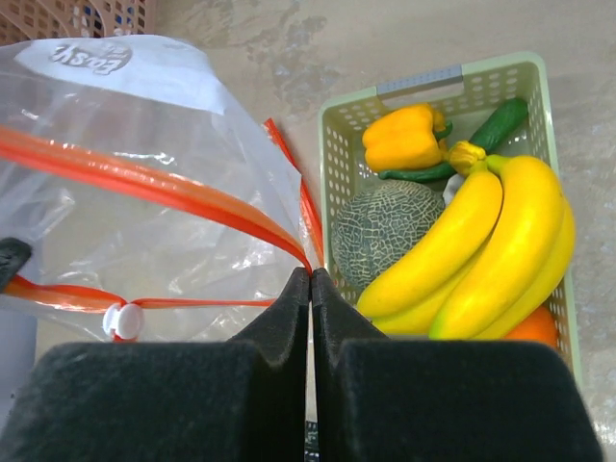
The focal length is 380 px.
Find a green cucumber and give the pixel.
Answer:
(502, 122)

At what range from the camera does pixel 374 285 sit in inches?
12.22

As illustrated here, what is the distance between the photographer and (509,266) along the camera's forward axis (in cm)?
24.8

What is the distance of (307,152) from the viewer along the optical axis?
49.6 centimetres

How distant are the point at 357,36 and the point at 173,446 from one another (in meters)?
0.530

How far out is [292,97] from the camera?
0.513m

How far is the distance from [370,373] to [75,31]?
0.892 meters

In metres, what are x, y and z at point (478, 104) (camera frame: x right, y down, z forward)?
(0.171, -0.137, 0.390)

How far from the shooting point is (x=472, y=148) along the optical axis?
31.9cm

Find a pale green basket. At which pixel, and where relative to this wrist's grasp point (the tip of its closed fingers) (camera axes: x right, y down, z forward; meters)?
[337,183], offset (0.026, -0.074, 0.268)

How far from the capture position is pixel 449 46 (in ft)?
1.411

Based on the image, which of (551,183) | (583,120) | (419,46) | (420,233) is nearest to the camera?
(551,183)

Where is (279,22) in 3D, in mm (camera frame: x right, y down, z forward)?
(-50, -303, 533)

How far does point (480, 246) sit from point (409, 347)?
10.32 inches

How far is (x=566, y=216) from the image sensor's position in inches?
10.76

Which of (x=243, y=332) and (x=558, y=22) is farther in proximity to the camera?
(x=558, y=22)

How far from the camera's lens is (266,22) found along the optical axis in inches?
21.37

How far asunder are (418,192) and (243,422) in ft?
1.045

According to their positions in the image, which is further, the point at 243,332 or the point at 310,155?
the point at 310,155
